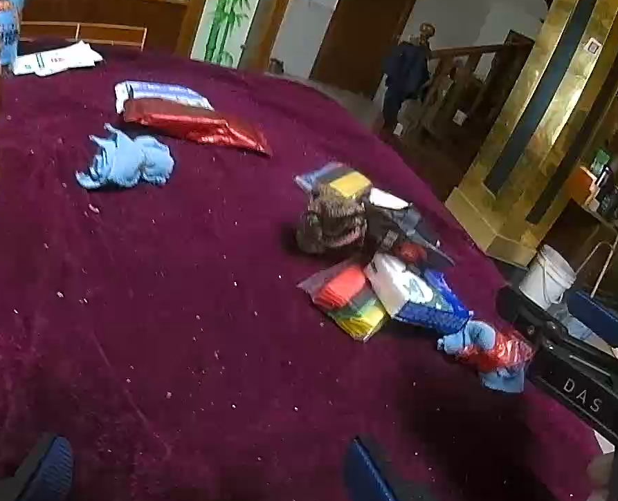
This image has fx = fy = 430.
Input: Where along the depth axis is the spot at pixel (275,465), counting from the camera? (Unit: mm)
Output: Roughly 181 millimetres.
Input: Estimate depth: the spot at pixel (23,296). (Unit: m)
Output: Roughly 0.191 metres.
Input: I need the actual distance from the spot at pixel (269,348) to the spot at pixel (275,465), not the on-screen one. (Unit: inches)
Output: Roughly 2.9 inches.
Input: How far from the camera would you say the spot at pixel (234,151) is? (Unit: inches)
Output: Roughly 17.6 inches.
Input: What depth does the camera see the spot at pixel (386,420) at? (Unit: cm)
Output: Roughly 23.5 centimetres.
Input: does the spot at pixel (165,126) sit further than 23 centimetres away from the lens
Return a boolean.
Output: True
